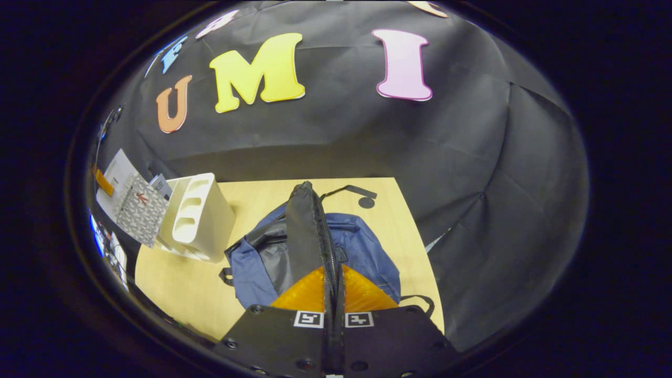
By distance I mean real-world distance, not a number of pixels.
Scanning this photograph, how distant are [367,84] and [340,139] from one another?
0.221 meters

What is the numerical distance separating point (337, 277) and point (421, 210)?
2.361 ft

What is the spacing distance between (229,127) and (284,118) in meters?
0.231

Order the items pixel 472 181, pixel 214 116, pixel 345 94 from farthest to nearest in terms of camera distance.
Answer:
pixel 472 181 > pixel 214 116 > pixel 345 94

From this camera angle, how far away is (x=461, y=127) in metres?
0.401

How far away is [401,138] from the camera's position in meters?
0.504

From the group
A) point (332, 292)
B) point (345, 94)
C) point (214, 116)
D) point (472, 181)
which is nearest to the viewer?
point (332, 292)

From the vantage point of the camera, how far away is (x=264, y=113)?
1.529ft

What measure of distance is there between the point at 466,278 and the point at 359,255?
70.7cm

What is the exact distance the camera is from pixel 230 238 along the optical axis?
18.96 inches

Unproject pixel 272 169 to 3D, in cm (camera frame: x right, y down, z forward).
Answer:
(-23.7, -15.9, 64.1)

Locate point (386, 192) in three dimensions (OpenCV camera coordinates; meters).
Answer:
(0.198, -0.054, 0.615)

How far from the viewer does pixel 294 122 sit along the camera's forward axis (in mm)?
485

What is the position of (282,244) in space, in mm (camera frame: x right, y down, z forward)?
(-134, 120, 444)

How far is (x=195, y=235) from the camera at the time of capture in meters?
0.307

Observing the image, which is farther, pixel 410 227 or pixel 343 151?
pixel 343 151

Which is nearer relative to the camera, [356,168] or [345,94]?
[345,94]

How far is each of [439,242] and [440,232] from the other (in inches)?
3.75

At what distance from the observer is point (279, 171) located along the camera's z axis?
0.652m

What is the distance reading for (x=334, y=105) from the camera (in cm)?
43.3

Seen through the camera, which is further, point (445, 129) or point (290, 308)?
point (445, 129)

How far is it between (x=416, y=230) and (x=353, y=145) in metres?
0.368

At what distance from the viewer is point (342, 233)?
1.420ft
